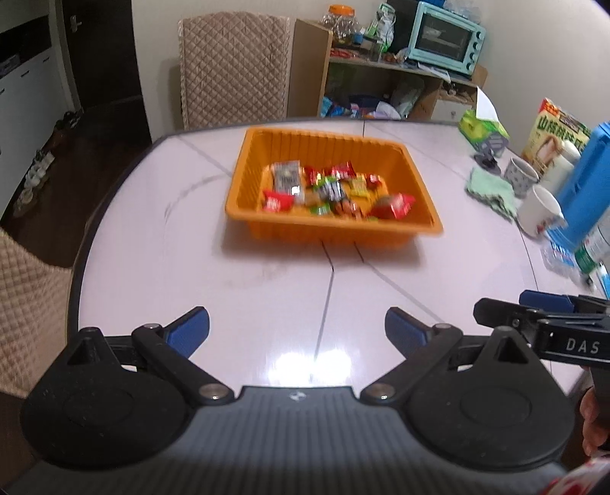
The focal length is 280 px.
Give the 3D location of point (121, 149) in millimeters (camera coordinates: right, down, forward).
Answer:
(-1295, -672, 1725)

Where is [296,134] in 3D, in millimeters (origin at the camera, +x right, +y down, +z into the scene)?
(-2, -176, 451)

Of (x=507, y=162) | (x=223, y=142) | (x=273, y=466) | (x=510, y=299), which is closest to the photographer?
(x=273, y=466)

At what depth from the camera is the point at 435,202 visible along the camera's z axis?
478 mm

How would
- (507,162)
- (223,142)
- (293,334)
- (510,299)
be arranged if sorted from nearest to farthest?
(293,334) → (510,299) → (223,142) → (507,162)

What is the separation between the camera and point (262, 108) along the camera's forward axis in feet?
3.678

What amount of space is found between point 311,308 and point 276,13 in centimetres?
130.4

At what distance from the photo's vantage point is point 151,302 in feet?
1.009

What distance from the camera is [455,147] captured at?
641mm

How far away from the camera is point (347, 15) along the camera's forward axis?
93.2 centimetres

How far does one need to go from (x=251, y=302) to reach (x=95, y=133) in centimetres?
253.8

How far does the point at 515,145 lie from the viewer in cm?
100.3

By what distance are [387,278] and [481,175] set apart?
386 mm

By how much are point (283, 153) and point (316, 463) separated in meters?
0.471

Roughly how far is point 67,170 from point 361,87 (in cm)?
210.1

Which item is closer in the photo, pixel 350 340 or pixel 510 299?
pixel 350 340

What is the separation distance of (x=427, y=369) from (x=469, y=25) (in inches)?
60.72

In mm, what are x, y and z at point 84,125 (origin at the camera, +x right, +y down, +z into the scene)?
(-2049, -1106, 1982)

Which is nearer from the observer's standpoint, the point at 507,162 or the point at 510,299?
the point at 510,299

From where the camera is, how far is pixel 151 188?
432 millimetres

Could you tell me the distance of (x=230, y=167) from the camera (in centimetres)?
48.1

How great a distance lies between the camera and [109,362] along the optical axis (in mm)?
63

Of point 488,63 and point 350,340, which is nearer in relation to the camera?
point 350,340
